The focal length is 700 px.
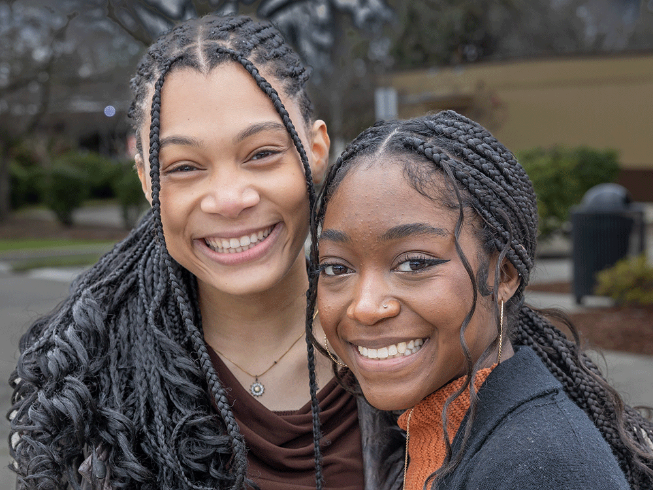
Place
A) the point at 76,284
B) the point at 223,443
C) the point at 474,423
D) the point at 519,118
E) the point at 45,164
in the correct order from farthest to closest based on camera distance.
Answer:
the point at 45,164, the point at 519,118, the point at 76,284, the point at 223,443, the point at 474,423

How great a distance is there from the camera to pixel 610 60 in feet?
65.1

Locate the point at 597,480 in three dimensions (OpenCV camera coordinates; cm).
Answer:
(53, 46, 135)

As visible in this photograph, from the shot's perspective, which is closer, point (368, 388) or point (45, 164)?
point (368, 388)

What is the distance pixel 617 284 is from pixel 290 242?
6.46m

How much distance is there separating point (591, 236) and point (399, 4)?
1832cm

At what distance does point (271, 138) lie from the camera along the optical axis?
6.11ft

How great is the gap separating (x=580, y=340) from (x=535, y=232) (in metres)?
0.50

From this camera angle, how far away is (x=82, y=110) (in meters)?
23.3

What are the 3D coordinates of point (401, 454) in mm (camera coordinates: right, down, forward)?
(215, 596, 1985)

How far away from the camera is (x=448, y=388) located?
1.70m

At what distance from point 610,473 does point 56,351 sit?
4.60 feet

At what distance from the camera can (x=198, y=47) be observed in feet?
6.25

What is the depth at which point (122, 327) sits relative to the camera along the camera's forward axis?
2.00m

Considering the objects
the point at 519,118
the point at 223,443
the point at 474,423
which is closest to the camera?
the point at 474,423

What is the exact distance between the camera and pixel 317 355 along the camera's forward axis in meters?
2.18

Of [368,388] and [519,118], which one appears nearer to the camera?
[368,388]

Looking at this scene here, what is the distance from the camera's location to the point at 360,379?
5.67 ft

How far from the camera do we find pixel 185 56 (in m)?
1.89

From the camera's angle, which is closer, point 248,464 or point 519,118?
point 248,464

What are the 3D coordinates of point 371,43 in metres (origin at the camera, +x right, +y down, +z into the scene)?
(1.81, -8.02, 27.75)

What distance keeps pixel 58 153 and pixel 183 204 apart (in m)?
30.6

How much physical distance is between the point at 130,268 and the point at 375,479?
0.98 m
